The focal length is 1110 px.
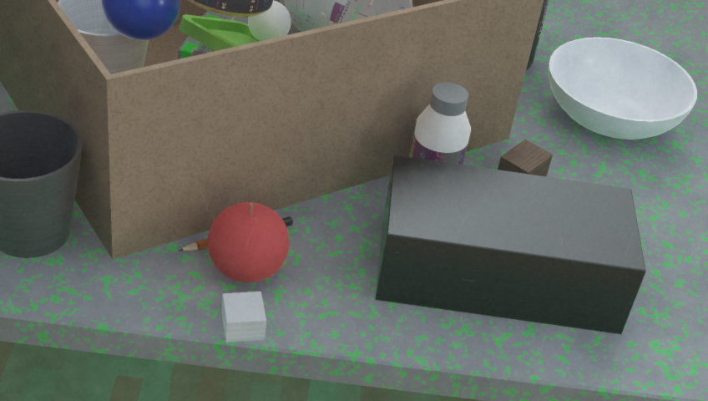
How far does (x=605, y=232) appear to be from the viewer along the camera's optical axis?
860mm

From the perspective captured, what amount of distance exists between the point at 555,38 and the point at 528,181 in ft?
1.206

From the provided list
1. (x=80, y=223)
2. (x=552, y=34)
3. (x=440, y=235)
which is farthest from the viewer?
(x=552, y=34)

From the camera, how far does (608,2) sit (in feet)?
4.243

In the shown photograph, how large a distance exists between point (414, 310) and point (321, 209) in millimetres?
135

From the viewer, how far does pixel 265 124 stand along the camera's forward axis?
0.875m

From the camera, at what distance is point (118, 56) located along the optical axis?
0.986m

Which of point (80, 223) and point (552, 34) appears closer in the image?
point (80, 223)

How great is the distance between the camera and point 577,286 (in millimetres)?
847

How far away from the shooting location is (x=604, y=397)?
0.834 metres

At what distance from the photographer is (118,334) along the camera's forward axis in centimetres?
82.3

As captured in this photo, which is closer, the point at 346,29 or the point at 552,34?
the point at 346,29

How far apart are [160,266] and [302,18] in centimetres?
29.1

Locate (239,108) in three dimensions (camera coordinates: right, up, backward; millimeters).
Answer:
(-88, 70, -850)

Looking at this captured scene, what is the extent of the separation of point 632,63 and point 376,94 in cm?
34.7

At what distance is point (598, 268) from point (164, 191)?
0.335 meters

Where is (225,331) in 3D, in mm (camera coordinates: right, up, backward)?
(-96, -97, -826)

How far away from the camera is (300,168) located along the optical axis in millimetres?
928

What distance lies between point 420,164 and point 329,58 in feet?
0.371

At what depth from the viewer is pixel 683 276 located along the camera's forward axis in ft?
3.077

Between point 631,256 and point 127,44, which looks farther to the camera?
point 127,44

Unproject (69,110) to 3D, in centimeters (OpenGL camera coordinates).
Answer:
(-22.1, 7.0, -86.6)

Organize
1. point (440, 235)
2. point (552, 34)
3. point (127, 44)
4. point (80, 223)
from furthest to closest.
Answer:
1. point (552, 34)
2. point (127, 44)
3. point (80, 223)
4. point (440, 235)
